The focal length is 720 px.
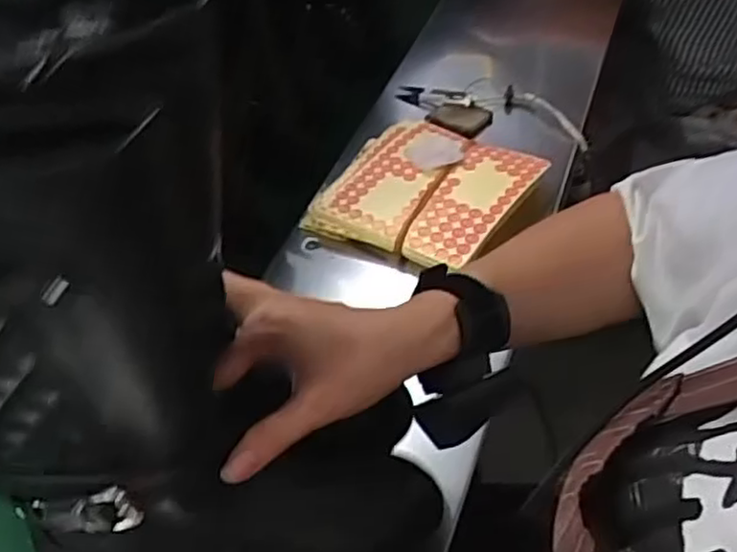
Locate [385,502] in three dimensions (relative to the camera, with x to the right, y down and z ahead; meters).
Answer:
(0.010, 0.130, 0.412)

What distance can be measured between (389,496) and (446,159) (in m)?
0.41

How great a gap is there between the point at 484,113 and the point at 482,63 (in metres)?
1.10

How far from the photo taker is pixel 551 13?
48.37 inches

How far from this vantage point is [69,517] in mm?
355

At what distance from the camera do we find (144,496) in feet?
1.15

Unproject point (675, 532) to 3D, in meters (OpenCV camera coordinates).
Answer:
(0.116, 0.097, 0.273)

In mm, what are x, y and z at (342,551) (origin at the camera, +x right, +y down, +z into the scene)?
(-14, 152, 397)

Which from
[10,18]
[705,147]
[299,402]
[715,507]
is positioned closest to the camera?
[715,507]

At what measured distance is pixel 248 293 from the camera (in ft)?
1.32

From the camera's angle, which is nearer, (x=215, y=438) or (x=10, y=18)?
(x=10, y=18)

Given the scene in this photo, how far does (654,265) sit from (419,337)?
0.16m

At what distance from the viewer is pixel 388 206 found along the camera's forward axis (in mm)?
697

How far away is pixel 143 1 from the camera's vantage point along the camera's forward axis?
11.37 inches

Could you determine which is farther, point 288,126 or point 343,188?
point 288,126

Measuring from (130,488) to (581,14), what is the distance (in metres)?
1.17

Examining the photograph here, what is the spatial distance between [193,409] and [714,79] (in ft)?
3.44

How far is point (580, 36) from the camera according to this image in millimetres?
1304

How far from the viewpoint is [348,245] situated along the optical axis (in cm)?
69.4

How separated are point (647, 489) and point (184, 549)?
23.0 cm

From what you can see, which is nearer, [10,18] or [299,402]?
[10,18]

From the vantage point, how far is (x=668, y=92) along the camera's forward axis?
46.20 inches

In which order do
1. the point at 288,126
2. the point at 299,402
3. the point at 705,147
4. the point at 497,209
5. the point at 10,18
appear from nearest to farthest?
the point at 10,18, the point at 299,402, the point at 497,209, the point at 288,126, the point at 705,147
